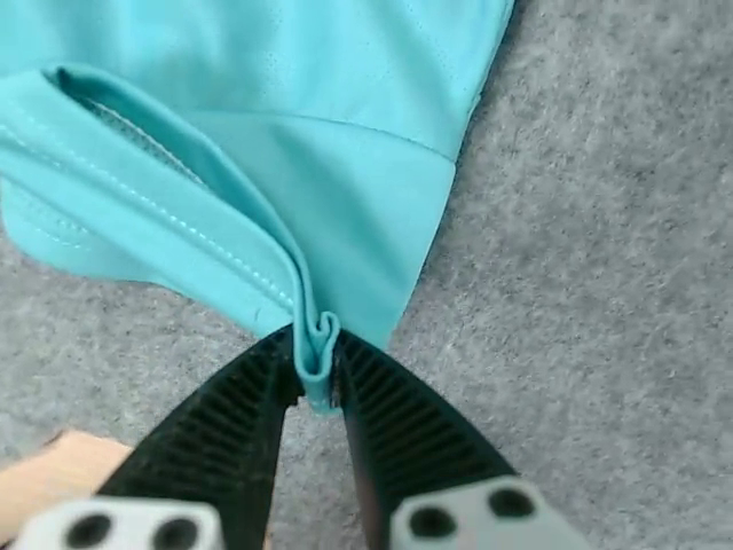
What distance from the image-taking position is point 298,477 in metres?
0.20

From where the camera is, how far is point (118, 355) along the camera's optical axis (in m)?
0.18

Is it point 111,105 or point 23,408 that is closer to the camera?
point 111,105

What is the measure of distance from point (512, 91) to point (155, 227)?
0.11m

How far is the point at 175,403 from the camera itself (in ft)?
0.61

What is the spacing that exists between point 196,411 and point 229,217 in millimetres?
59

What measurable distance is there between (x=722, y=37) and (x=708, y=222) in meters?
0.06

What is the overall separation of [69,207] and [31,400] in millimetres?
83

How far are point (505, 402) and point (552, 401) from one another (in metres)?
0.02

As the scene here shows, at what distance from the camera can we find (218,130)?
0.15m

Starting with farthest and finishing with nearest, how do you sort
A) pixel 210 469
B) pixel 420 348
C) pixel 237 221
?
pixel 420 348
pixel 237 221
pixel 210 469

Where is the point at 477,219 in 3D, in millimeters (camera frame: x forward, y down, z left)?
(167, -16, -38)

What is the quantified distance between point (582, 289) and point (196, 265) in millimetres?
125

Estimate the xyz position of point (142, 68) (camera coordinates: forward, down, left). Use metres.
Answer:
(0.146, -0.056, 0.061)

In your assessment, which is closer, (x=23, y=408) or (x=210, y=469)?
(x=210, y=469)

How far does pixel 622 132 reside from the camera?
160mm

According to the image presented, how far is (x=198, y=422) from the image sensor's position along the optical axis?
0.10 metres

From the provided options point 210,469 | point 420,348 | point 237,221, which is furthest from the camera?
point 420,348

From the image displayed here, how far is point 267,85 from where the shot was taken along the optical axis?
14.8 cm

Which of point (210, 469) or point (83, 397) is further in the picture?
point (83, 397)

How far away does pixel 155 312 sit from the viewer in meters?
0.17

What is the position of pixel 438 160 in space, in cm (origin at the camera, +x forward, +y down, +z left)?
(15.2, -3.2, -2.3)

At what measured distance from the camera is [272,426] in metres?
0.10
